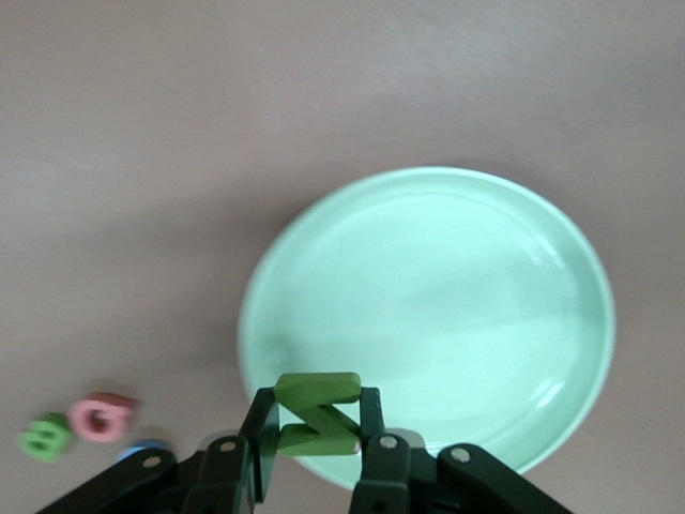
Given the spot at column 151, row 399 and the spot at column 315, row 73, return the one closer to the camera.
The spot at column 315, row 73.
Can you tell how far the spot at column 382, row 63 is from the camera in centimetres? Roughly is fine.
21 centimeters.
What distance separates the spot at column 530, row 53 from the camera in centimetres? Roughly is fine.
21 centimeters.
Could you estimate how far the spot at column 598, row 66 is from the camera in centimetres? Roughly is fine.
21 centimeters.
